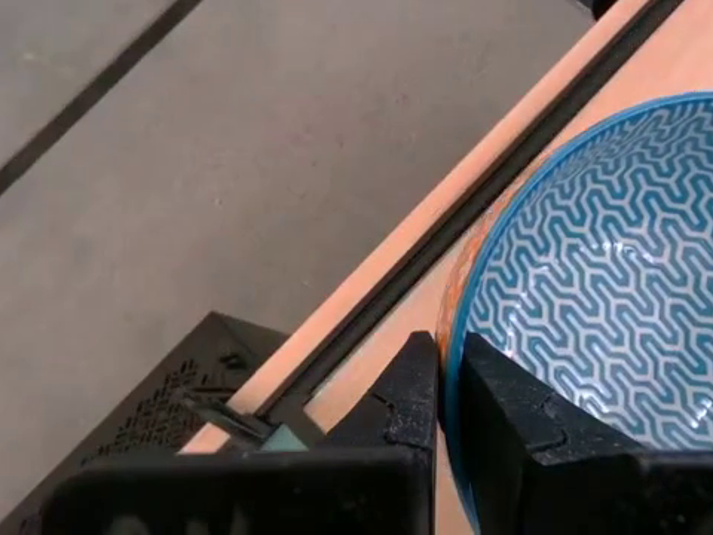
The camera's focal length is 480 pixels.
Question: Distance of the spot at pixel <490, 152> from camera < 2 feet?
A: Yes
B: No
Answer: A: Yes

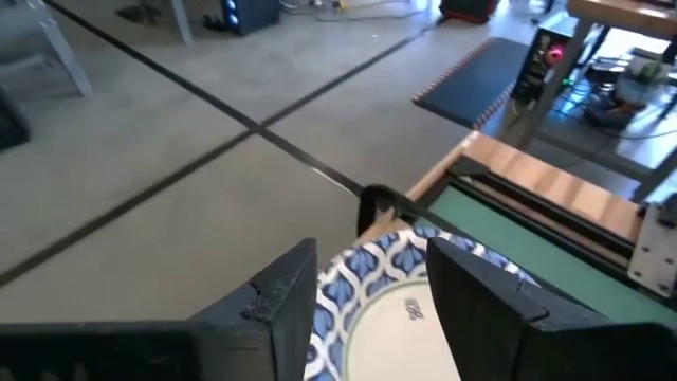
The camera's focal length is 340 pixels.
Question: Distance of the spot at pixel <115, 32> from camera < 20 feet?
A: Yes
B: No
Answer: A: Yes

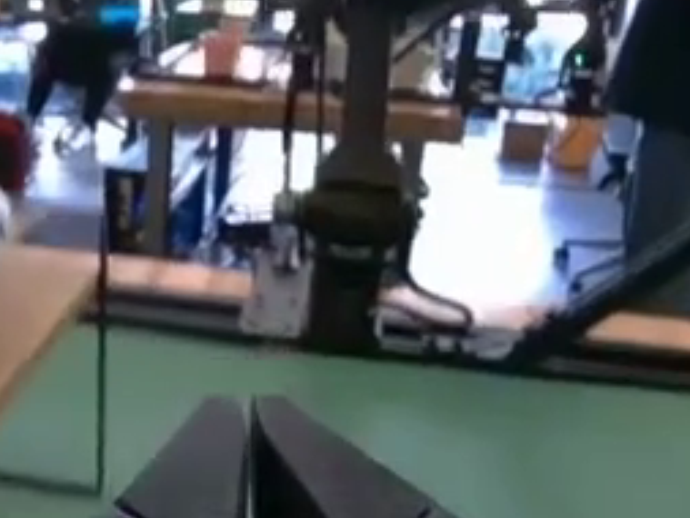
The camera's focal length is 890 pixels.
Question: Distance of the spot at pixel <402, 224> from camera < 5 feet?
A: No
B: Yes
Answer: B: Yes

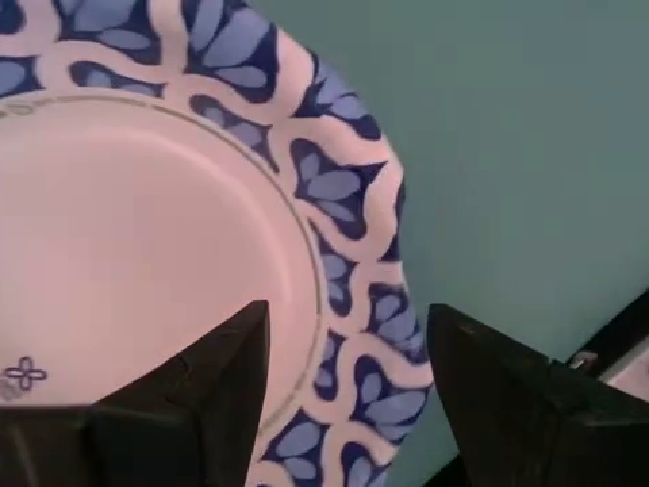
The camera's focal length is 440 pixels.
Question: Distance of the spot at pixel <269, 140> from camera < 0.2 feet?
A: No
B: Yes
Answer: A: No

